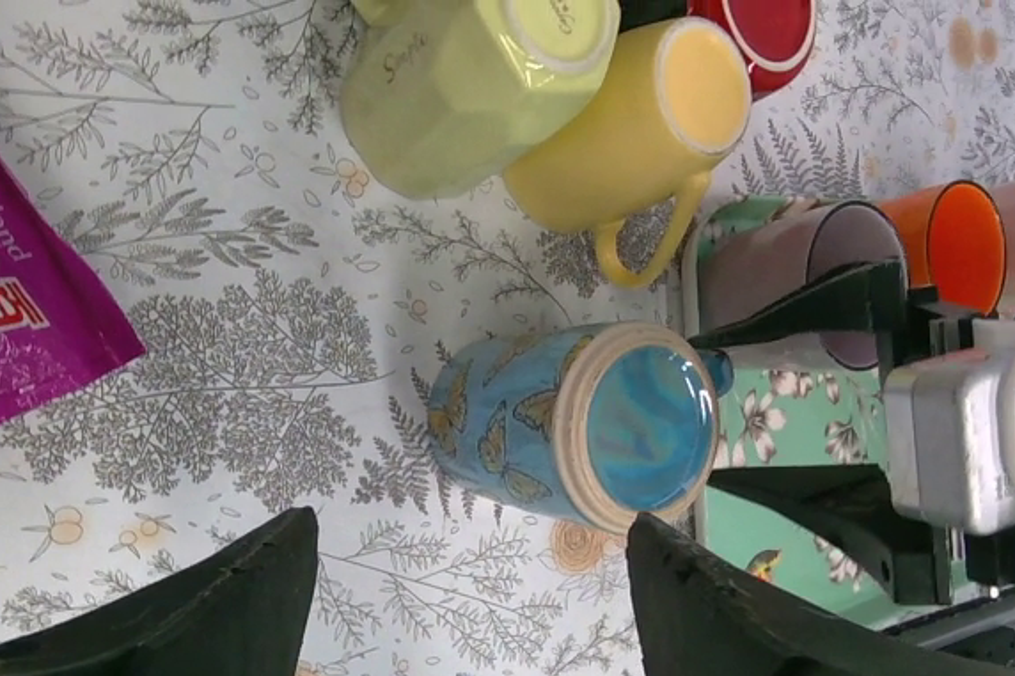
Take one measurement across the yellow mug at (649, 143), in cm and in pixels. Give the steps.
Real span ~ 10.7 cm
Edge pixels: (576, 229), (734, 44)
Span in pixels = sqrt((734 - 576)**2 + (229 - 44)**2) = 243 px
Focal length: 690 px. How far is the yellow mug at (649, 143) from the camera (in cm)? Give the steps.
Depth = focal length * real span / span in pixels = 690 * 10.7 / 243 = 30.4 cm
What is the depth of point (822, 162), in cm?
47.9
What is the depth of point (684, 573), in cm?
10.6
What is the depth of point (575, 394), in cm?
25.0
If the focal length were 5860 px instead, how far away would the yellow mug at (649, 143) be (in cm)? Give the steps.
Depth = focal length * real span / span in pixels = 5860 * 10.7 / 243 = 258.0 cm
